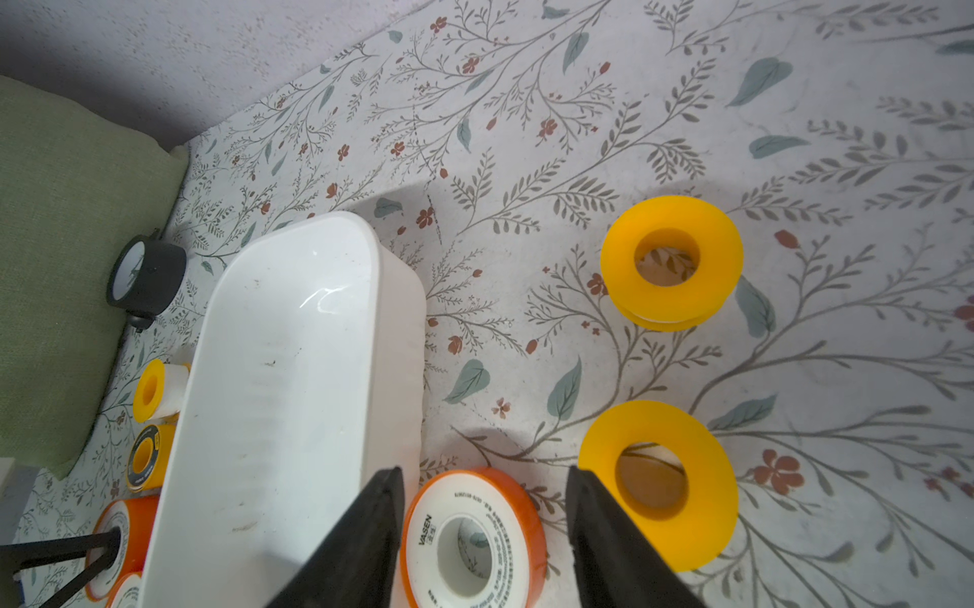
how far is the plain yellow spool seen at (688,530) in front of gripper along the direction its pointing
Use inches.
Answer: Roughly 0.7 in.
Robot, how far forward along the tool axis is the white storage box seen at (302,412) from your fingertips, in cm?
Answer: Roughly 14.0 cm.
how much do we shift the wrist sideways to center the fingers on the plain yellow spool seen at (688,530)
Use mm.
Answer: Right by 77 mm.
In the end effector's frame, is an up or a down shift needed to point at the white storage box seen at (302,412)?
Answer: Down.
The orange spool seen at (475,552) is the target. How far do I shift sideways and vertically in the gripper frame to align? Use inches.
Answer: Left by 0.2 in, then down by 4.4 in.
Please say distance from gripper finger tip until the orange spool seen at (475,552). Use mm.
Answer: Roughly 122 mm.
